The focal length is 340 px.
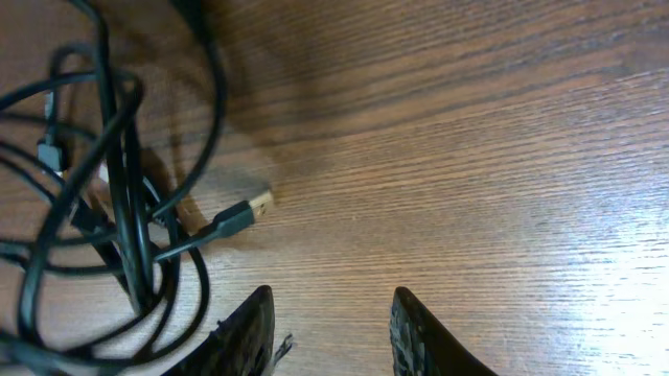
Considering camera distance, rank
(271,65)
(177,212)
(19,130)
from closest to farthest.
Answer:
(271,65) → (177,212) → (19,130)

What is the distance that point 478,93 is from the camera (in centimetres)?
13.7

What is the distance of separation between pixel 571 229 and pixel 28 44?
0.33 metres

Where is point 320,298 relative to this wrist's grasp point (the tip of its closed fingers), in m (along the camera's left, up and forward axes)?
(0.006, -0.029, 0.098)

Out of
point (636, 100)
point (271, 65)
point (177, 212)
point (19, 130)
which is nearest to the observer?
point (636, 100)

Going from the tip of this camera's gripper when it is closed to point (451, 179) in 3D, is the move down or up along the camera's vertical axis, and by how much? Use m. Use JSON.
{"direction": "up", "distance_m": 0.038}

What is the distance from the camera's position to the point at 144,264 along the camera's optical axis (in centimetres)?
16.8

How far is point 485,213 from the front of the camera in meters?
0.15

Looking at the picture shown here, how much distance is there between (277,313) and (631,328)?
0.17 metres

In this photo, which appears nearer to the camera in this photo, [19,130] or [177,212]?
[177,212]

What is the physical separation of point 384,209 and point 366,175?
1.8 cm

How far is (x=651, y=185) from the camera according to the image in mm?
125

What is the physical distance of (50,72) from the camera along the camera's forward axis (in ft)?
0.71

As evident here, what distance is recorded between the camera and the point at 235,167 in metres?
0.19

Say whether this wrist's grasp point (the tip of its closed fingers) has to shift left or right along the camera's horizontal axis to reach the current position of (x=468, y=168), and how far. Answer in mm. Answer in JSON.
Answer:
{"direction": "right", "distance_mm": 59}

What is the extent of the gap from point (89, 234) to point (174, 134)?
0.336 feet

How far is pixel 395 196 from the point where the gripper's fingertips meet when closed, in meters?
0.08

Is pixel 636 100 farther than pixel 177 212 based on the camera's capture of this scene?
No

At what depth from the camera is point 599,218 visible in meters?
0.13

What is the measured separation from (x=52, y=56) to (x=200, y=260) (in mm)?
160

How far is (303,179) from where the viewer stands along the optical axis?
6.89 inches

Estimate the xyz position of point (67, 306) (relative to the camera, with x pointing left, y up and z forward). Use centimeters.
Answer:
(22.5, -10.2, 28.6)

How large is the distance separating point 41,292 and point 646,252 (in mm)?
417

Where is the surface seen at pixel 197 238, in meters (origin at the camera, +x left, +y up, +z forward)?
(0.075, -0.029, 0.188)

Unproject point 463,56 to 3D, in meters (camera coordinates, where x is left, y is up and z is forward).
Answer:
(-0.053, 0.052, 0.135)

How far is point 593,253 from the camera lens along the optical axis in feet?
0.45

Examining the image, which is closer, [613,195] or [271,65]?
[613,195]
